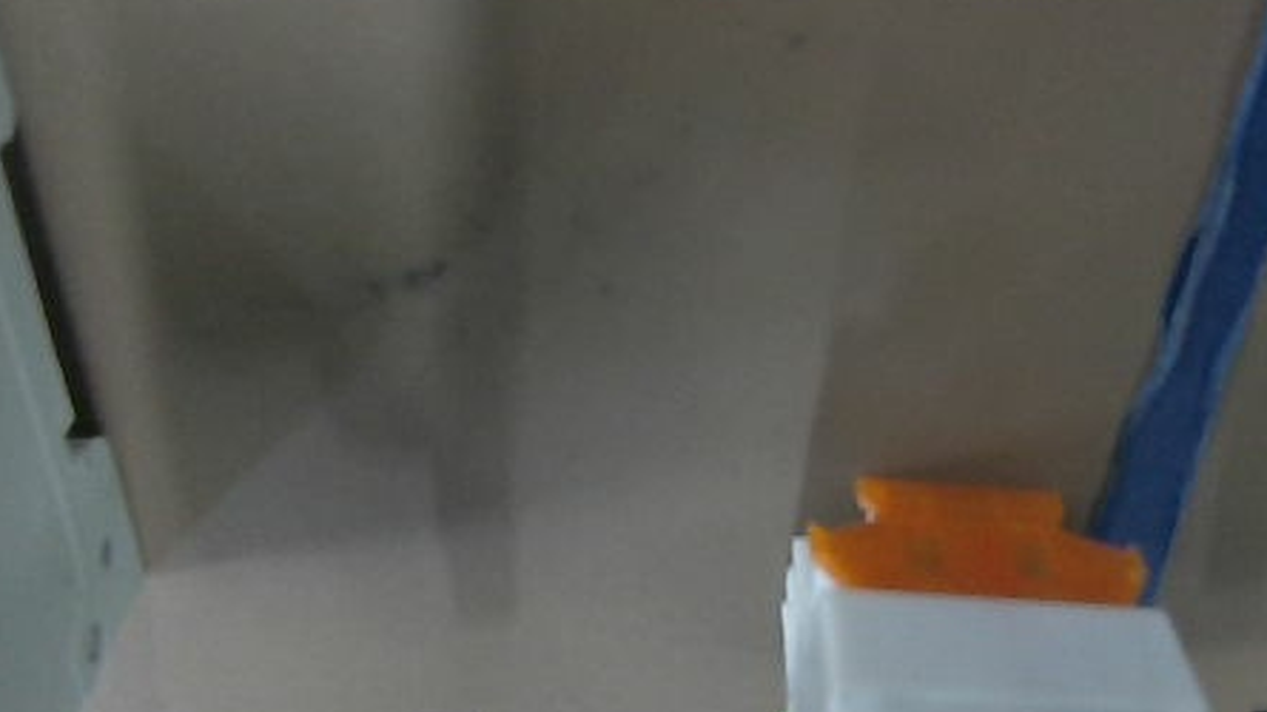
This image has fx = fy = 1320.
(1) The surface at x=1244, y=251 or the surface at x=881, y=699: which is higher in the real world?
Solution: The surface at x=881, y=699.
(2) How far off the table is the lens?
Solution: 0.122m.
